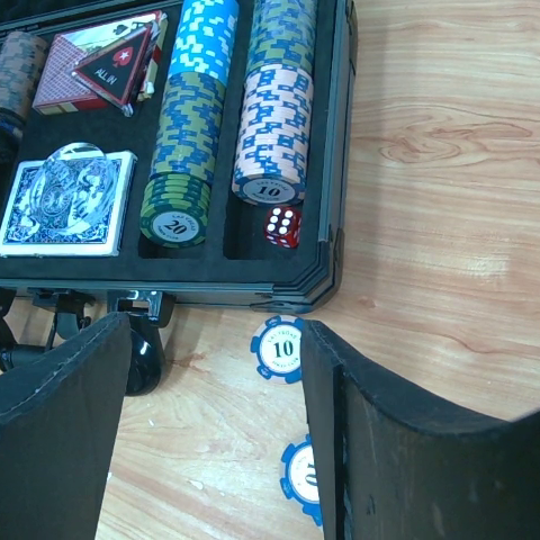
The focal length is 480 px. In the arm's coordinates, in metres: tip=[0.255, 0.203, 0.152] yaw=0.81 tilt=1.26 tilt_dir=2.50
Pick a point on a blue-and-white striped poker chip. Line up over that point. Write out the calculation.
Blue-and-white striped poker chip: at (275, 342)
Where the gripper would land: (309, 381)
Error right in the image ≈ -0.019 m
Error up in the image ≈ 0.022 m
Image right, in the arm's axes = (cos(yaw), sin(yaw)) = (cos(0.81), sin(0.81)) = (0.689, 0.724)
Image up, in the arm's axes = (-sin(yaw), cos(yaw)) = (-0.724, 0.689)
Move = error right × image right + error up × image up = -0.019 × (0.689, 0.724) + 0.022 × (-0.724, 0.689) = (-0.029, 0.001) m
Target = tip + move = (0.255, 0.203) + (-0.029, 0.001) = (0.226, 0.204) m
Length of the move = √((-0.029)² + 0.001²) = 0.029 m
Lined up before moving (within 0.02 m)? 0.029 ≥ 0.02, so no
